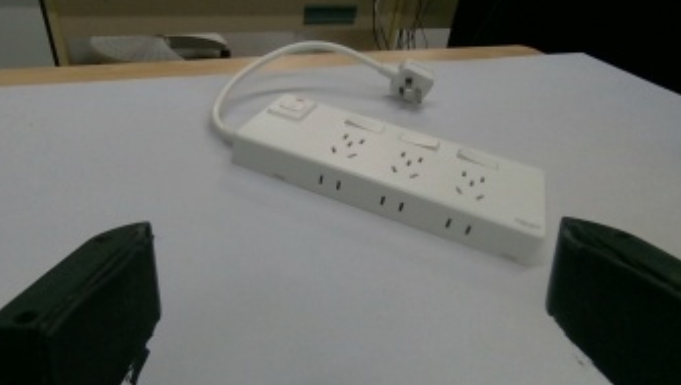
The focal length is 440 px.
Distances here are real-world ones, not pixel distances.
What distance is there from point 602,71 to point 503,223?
1.634 ft

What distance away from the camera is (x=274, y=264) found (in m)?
0.245

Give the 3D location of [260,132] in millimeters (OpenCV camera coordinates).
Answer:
(-58, -43, 314)

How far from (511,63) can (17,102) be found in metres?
0.574

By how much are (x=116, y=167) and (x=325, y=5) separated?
144.5 cm

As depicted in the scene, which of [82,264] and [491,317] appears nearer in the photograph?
[82,264]

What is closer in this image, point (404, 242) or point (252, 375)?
point (252, 375)

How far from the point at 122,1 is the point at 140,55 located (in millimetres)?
495

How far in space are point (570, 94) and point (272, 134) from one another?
16.13 inches

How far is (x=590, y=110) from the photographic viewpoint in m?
0.521

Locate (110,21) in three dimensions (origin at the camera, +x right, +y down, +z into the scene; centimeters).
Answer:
(-70.7, -52.6, 131.6)

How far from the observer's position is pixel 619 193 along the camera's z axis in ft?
1.228

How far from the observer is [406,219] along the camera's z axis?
29.2 cm

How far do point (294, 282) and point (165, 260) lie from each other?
73mm

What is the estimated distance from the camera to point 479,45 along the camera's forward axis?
1.515 meters

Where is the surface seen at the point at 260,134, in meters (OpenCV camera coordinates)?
(-0.057, -0.041, 0.310)

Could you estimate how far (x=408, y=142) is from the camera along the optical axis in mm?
335

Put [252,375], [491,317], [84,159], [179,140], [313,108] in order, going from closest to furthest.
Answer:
[252,375] < [491,317] < [84,159] < [179,140] < [313,108]

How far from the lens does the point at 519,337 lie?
23.1 cm

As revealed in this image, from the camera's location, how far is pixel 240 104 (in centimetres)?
40.0

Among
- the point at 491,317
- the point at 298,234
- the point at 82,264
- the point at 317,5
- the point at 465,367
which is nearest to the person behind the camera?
the point at 82,264

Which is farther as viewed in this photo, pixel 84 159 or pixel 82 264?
pixel 84 159

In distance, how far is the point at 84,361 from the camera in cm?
6.2
